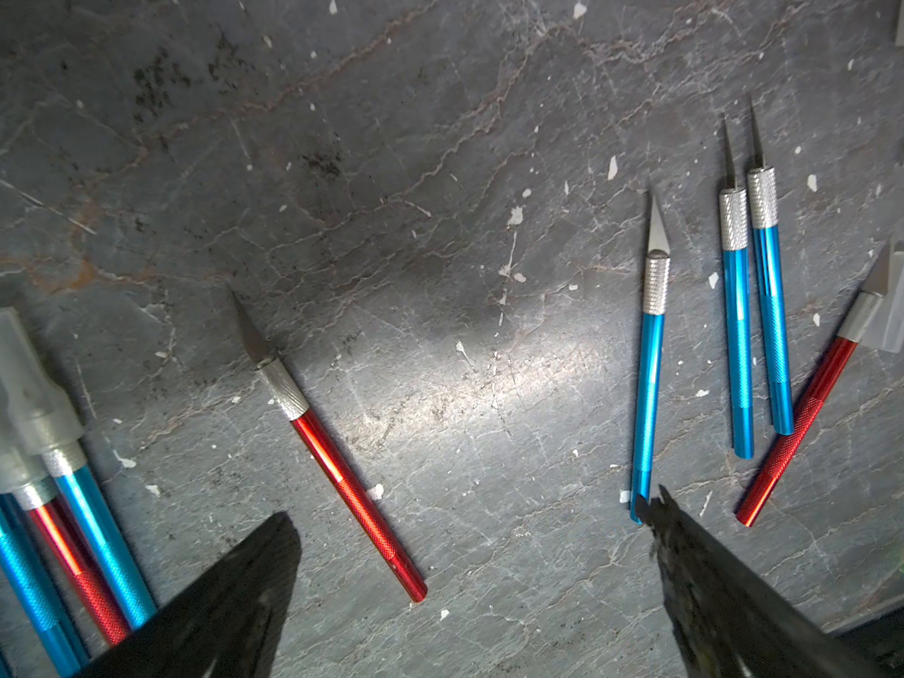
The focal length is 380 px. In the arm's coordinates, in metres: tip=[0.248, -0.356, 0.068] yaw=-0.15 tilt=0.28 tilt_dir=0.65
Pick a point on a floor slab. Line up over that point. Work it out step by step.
Floor slab: pixel (500, 375)
Going straight down, the gripper lands at: (450, 425)
Error right in the picture ≈ 0.020 m
Error up in the picture ≈ 0.018 m
Picture right, in the arm's axes = (cos(yaw), sin(yaw)) = (cos(-0.15), sin(-0.15)) = (0.989, -0.149)
Picture up, in the arm's axes = (-sin(yaw), cos(yaw)) = (0.149, 0.989)
Move = error right * picture right + error up * picture up = 0.020 * (0.989, -0.149) + 0.018 * (0.149, 0.989) = (0.022, 0.015) m
Target = tip + move = (0.248, -0.356) + (0.022, 0.015) = (0.270, -0.341) m
Length of the move = sqrt(0.022^2 + 0.015^2) = 0.027 m
Lined up before the move (within 0.02 m)? 0.027 >= 0.02, so no
